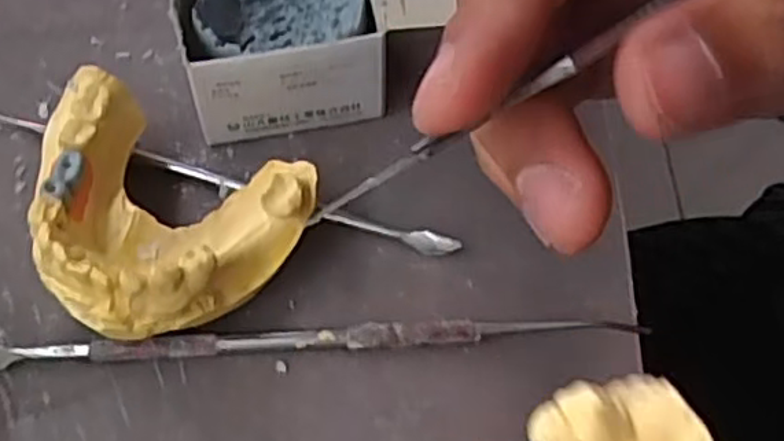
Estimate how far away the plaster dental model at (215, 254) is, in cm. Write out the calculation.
Edges: (44, 133), (296, 248)
Real size ≈ 6.9 cm
Size in the image = sqrt((296 - 44)^2 + (248 - 133)^2) = 277 px
Focal length ≈ 820 px
Distance from the camera = focal length * real size / size in the image = 820 * 6.9 / 277 = 20.4 cm
